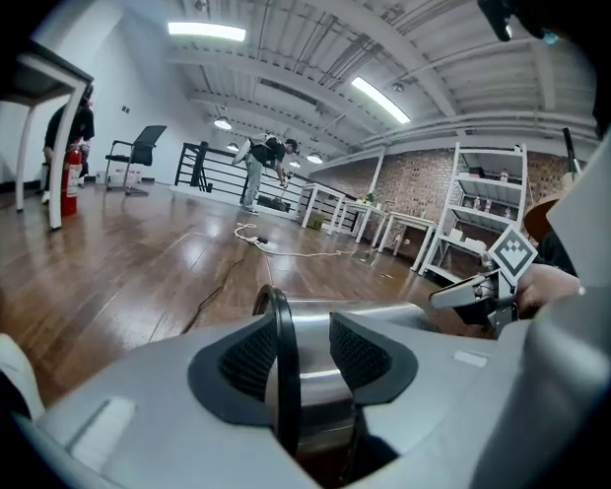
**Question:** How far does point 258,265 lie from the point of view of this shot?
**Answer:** 72.0cm

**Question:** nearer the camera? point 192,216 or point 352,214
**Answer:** Point 192,216

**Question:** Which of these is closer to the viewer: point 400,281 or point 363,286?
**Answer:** Point 363,286

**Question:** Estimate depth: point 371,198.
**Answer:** 279.9cm

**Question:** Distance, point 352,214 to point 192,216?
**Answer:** 374.5cm

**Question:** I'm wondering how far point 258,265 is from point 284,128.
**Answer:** 585.9cm

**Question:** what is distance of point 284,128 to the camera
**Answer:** 458.5cm

